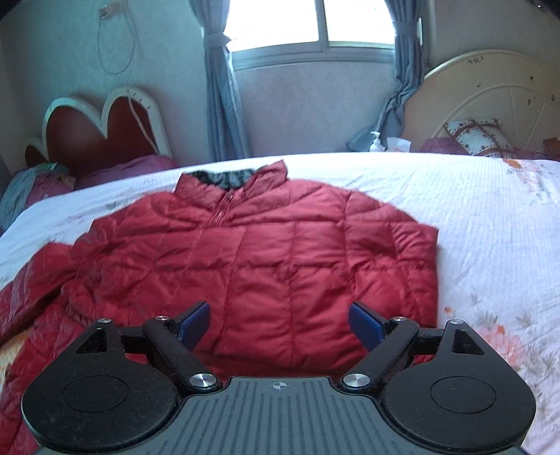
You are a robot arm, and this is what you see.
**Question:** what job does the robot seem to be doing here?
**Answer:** it looks like it's folding or spreading out a piece of clothing.

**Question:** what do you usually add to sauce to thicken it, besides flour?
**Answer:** cornstarch

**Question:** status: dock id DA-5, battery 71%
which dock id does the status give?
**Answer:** the dock id is DA-5.

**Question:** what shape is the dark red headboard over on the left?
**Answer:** it's shaped like a heart.

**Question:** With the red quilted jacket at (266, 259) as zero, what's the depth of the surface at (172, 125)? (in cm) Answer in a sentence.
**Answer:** How much farther the surface at (172, 125) is than the red quilted jacket at (266, 259) from the camera: 98.2 cm.

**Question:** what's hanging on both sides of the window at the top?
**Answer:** those are blue-grey curtains.

